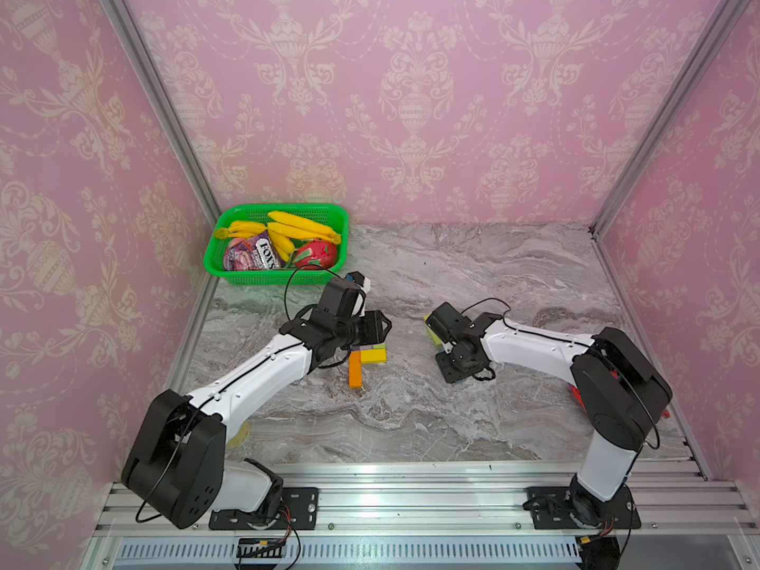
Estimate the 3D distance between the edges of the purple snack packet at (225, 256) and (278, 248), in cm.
13.9
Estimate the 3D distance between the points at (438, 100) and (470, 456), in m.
0.804
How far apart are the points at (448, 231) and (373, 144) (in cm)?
37.1
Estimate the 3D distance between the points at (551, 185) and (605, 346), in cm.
72.7
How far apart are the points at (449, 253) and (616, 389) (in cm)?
72.5
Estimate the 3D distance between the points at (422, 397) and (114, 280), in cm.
69.6
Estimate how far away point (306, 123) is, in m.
0.982
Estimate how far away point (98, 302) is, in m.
0.749
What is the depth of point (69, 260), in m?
0.679
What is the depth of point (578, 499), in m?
0.659
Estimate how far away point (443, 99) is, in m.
0.935
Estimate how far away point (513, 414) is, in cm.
87.3
